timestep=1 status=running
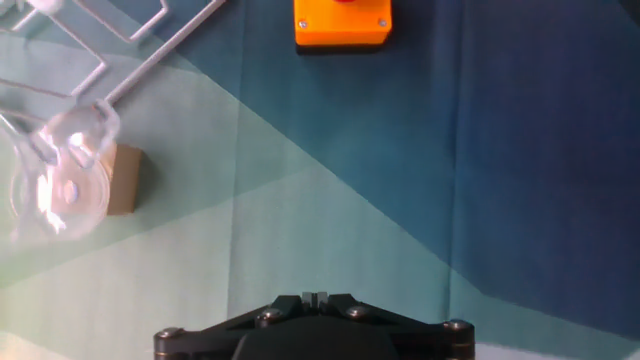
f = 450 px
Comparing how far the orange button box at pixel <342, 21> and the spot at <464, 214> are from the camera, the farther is the spot at <464, 214>.
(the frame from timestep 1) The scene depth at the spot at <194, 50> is 417 mm.
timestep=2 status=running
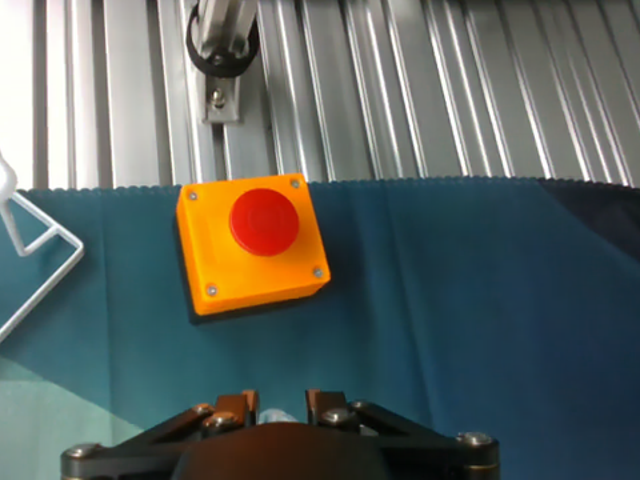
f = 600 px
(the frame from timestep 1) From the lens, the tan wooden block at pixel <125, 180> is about 383 mm away.
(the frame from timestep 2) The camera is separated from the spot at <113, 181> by 395 mm.
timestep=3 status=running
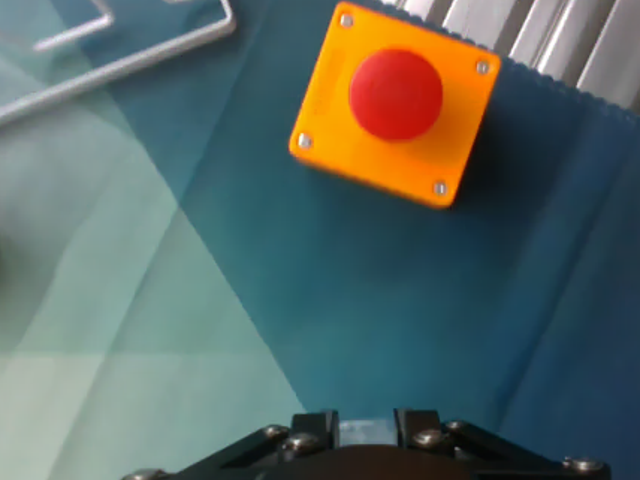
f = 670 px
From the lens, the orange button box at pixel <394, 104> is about 276 mm away.
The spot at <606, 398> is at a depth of 352 mm.
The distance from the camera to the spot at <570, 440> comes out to 353 mm.
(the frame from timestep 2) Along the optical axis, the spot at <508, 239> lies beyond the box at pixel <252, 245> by 157 mm.
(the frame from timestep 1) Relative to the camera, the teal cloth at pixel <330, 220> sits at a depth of 428 mm.
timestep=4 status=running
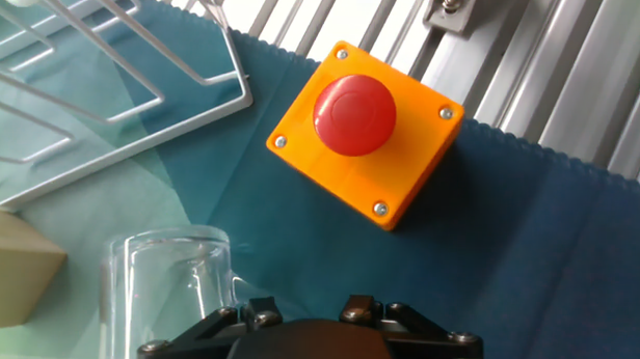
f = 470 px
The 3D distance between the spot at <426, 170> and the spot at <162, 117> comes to 199 mm.
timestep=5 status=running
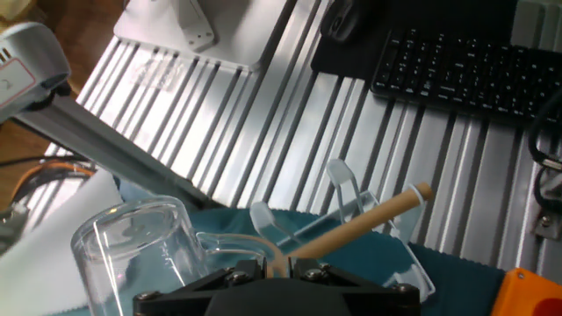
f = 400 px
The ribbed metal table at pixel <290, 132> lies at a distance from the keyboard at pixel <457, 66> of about 237 mm.
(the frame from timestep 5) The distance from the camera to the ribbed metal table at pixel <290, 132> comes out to 561 mm.
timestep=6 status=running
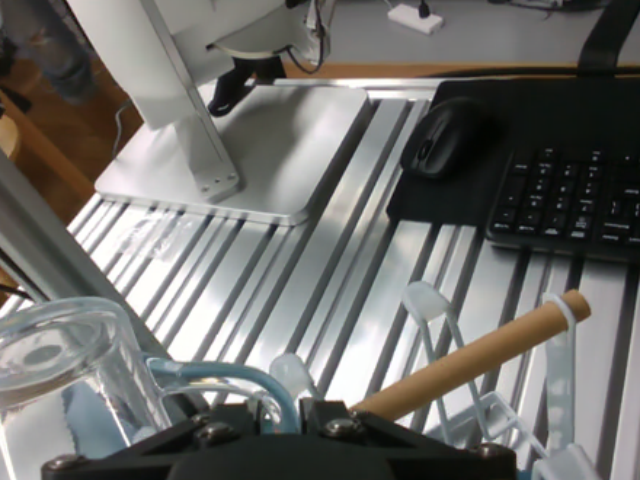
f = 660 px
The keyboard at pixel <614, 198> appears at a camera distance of 534 mm.
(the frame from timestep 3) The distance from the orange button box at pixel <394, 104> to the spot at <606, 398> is 202 mm.
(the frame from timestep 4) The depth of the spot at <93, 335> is 316 mm.
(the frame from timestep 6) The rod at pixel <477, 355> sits 288 mm from the camera.
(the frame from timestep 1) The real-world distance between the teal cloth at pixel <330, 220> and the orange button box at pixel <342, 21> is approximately 179 mm.
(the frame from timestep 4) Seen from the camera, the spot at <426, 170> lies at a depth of 233 mm.
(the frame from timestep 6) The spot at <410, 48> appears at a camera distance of 2243 mm.
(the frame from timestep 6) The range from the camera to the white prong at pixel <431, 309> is 332 mm.
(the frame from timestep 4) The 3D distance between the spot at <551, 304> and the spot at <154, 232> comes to 250 mm.
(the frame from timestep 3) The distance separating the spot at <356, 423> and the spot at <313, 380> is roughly 34 mm.
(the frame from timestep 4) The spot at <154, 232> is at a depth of 321 mm.
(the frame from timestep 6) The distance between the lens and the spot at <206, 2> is 556 mm.
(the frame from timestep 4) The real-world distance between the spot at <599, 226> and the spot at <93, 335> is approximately 321 mm.
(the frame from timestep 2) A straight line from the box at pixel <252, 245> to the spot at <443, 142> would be 231 mm long.
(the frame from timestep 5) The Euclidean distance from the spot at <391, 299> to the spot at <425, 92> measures 434 mm.
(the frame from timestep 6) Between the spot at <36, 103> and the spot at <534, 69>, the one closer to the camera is the spot at <534, 69>.
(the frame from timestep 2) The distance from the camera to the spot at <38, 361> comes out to 348 mm.
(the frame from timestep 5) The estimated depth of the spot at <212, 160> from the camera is 568 mm.
